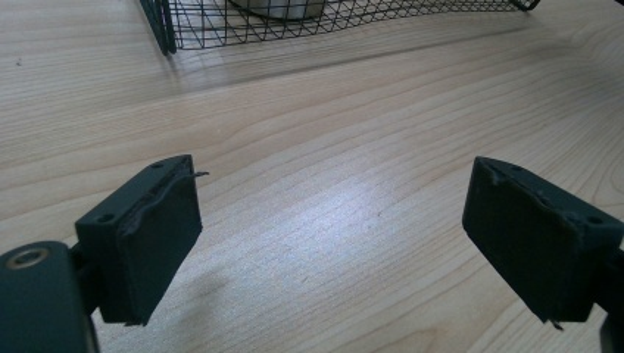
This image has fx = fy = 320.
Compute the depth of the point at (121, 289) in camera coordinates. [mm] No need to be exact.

67

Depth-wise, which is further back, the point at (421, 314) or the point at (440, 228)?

point at (440, 228)

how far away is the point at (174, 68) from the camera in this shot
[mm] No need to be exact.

188

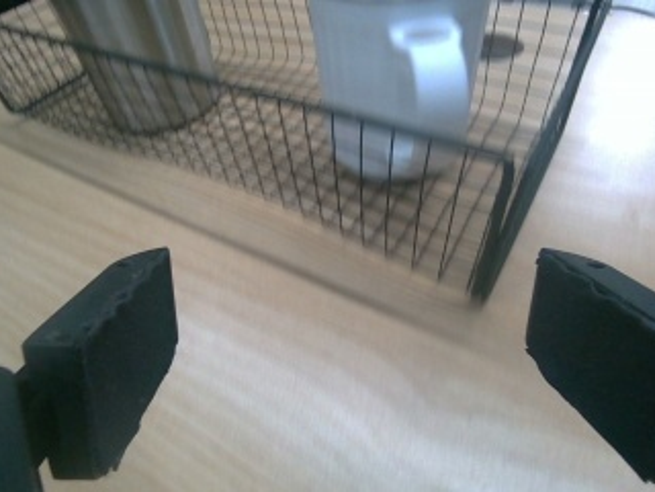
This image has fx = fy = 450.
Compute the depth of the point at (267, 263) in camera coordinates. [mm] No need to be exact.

225

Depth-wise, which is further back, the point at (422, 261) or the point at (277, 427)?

point at (422, 261)

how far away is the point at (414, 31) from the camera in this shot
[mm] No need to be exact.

178

